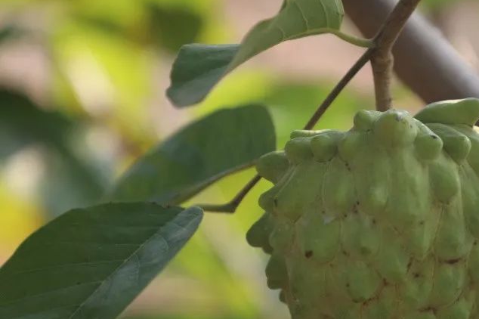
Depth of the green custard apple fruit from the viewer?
About 42.6 centimetres

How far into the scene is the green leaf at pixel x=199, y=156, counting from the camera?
About 52.0 centimetres

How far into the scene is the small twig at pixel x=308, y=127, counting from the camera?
About 45.4 centimetres

